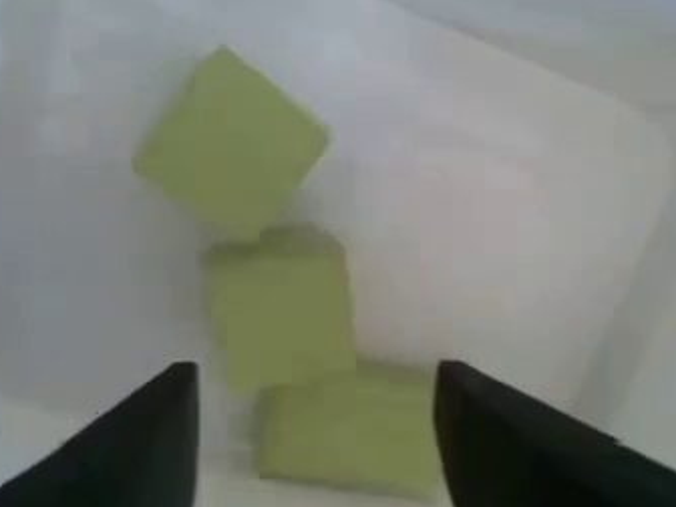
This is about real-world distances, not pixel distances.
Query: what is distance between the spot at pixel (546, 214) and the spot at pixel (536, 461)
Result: Just about 4 in.
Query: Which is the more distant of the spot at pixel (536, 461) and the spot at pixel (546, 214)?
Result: The spot at pixel (546, 214), by depth.
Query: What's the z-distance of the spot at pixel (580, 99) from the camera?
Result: About 7 in from the camera.
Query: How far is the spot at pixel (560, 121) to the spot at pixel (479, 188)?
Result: Roughly 1 in in a straight line.
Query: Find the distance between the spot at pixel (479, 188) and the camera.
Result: I'd say 7 in.
